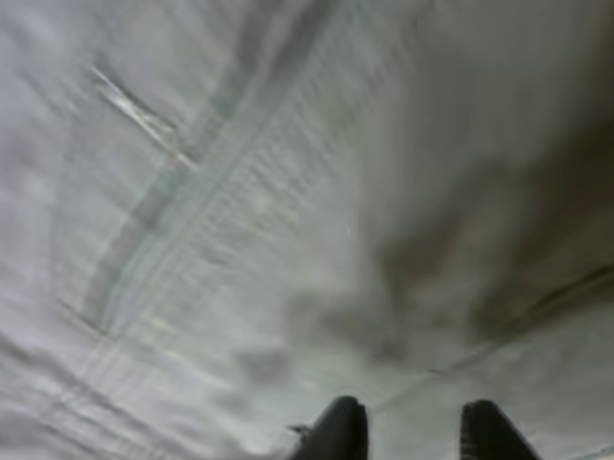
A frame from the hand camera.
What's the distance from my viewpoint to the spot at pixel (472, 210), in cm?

10.6 centimetres

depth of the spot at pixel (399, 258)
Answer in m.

0.119 metres

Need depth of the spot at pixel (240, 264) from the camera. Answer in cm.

13.9 centimetres

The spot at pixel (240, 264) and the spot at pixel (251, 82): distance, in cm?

4.3 centimetres

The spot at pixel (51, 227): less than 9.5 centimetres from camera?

no

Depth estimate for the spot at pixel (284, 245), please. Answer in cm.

13.0 centimetres

